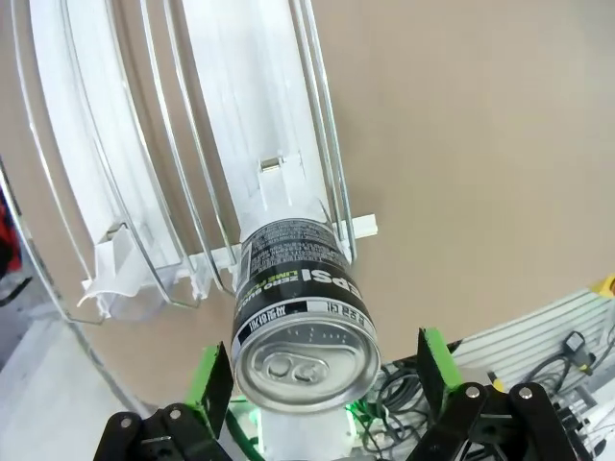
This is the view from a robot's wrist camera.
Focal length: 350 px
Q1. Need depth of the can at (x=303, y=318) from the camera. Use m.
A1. Approx. 0.113 m

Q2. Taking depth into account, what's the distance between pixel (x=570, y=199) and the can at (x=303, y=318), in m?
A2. Approx. 0.317 m

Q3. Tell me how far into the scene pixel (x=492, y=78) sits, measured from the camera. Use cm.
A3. Approx. 22.1 cm

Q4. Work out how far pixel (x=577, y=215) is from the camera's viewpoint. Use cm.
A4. Approx. 29.0 cm

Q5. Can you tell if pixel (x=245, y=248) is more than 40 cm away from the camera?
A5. Nope

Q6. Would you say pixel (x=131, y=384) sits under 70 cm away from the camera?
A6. Yep

